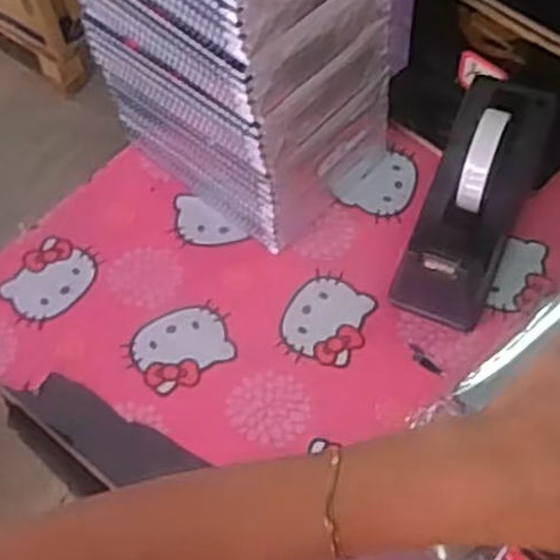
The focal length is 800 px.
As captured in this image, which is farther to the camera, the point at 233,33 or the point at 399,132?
the point at 399,132

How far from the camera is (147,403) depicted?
2.178 ft

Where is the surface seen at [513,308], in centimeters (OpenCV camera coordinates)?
(20.4, 2.5, 69.0)

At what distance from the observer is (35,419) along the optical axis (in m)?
0.667

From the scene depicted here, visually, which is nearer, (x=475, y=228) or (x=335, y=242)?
(x=475, y=228)

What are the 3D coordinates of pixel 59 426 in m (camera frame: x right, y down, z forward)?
(-0.178, 0.119, 0.661)

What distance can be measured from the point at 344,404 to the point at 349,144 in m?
0.236

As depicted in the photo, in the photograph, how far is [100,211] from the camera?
78.2 centimetres

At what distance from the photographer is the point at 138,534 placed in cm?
33.5

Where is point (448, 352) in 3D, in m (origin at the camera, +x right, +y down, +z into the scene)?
(0.142, 0.061, 0.671)

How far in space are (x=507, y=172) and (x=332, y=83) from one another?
0.164 meters

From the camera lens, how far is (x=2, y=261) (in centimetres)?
75.8

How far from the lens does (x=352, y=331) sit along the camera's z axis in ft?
2.255

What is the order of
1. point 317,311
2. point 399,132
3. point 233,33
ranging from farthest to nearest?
1. point 399,132
2. point 317,311
3. point 233,33

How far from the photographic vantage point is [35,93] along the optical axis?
219.8cm

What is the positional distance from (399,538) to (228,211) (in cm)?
49.2

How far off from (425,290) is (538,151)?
0.179m

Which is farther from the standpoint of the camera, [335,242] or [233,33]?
[335,242]

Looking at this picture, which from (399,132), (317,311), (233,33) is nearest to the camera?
(233,33)

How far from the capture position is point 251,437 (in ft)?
2.110

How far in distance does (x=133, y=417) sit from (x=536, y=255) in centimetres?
38.0

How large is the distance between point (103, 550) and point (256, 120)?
1.156ft

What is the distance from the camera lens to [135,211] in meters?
0.778
